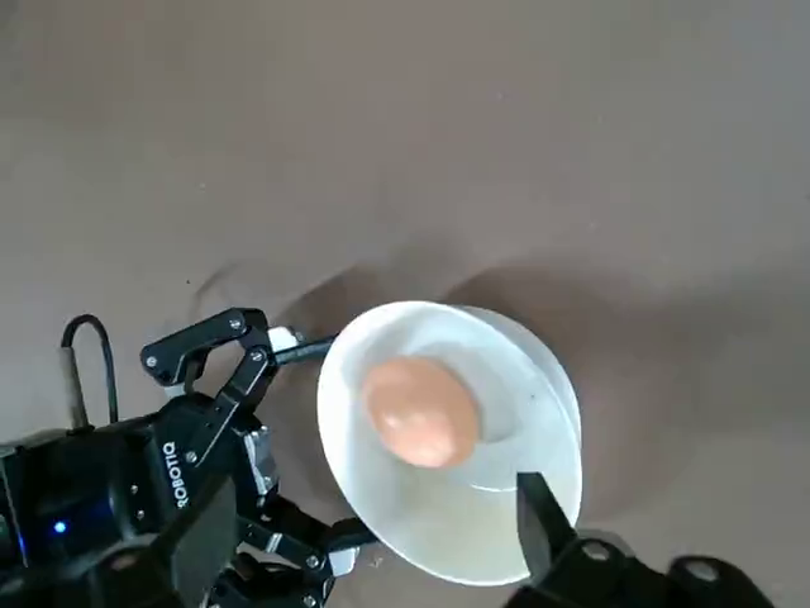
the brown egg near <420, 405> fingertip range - 4.4 cm
